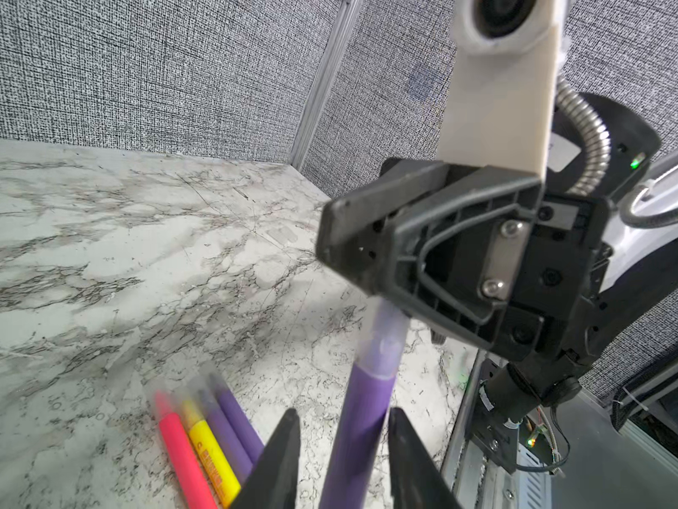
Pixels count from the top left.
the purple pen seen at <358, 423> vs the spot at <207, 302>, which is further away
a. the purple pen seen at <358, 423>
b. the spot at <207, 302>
b
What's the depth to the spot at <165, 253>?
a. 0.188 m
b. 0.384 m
b
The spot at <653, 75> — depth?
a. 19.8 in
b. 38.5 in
a
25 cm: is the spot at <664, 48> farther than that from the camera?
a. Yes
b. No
a
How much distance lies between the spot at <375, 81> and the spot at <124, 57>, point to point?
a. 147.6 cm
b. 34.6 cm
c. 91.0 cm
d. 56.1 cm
d
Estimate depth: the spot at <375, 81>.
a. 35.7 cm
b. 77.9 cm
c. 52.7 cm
b
